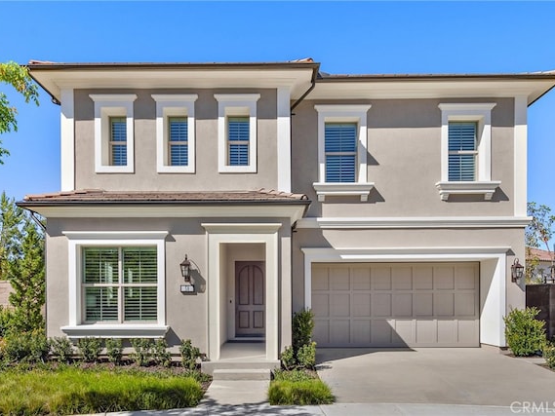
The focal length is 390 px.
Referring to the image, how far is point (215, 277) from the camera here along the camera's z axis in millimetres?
8484

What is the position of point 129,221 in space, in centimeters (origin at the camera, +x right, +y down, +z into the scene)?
(-326, 30, 868)

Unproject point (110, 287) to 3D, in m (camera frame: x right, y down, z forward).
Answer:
(-3.76, 1.80, 8.91)

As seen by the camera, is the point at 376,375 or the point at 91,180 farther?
the point at 91,180

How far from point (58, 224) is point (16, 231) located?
50.1 ft

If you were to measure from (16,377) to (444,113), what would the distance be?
11.2 metres

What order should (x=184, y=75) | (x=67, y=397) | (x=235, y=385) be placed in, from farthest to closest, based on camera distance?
(x=184, y=75), (x=235, y=385), (x=67, y=397)

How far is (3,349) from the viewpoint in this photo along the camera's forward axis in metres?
8.62

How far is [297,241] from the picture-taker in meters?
10.2

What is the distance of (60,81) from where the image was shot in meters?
9.51

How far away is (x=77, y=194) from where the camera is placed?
8982 mm

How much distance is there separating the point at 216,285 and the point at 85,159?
15.0 ft

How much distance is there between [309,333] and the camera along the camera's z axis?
8864 mm

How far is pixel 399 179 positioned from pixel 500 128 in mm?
3000

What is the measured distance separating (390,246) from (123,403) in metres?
6.98

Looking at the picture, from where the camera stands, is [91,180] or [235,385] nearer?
[235,385]

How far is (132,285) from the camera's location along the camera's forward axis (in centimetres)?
884

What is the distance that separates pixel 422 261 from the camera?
1041 centimetres

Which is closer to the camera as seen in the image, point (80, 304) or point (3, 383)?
point (3, 383)

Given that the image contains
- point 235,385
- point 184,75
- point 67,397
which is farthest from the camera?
point 184,75

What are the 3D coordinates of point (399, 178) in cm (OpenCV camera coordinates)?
(322, -77, 1032)

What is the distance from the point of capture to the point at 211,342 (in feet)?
27.4

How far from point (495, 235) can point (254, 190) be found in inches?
251
